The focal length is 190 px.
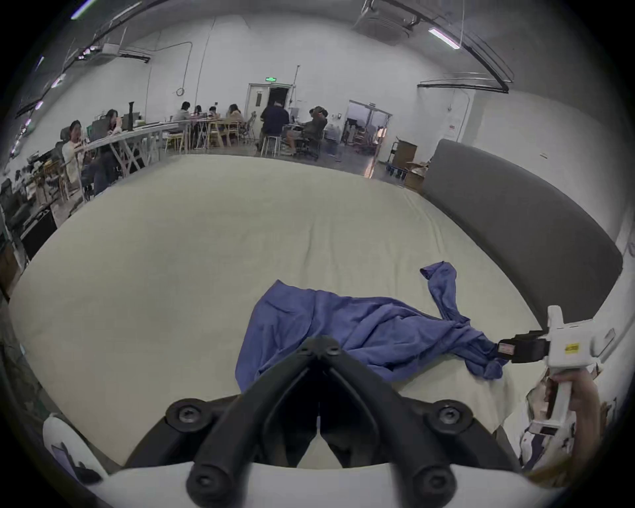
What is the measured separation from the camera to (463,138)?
4.835 m

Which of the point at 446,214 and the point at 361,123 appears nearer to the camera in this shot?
the point at 446,214

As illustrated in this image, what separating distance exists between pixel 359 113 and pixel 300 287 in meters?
7.491

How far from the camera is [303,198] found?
26.95 inches

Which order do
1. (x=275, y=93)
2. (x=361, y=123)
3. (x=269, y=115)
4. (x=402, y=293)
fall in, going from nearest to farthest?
(x=402, y=293) → (x=269, y=115) → (x=275, y=93) → (x=361, y=123)

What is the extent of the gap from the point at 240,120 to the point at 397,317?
5.871 m

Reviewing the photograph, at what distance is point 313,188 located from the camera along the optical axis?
80.6 cm

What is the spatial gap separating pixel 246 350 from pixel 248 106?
733.1cm

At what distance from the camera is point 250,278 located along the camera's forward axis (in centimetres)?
33.5

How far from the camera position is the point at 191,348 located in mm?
208

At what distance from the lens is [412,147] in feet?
14.754

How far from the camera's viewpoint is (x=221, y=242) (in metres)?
0.395

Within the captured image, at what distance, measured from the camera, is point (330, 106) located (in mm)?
5247

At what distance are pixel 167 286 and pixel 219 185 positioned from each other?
1.706 feet

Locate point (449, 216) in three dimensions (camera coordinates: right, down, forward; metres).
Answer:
(0.867, -0.248, 1.031)

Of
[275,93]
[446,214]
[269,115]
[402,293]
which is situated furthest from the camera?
[275,93]

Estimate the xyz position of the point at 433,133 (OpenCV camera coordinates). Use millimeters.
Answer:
(4845, -5082, 5864)

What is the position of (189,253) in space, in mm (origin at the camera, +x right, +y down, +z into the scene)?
(-278, -2, 347)

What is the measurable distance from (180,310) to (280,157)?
407.6 cm

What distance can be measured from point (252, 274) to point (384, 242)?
39.4cm

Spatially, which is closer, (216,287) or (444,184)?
(216,287)

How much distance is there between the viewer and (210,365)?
19.8cm

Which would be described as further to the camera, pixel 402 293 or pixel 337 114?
pixel 337 114
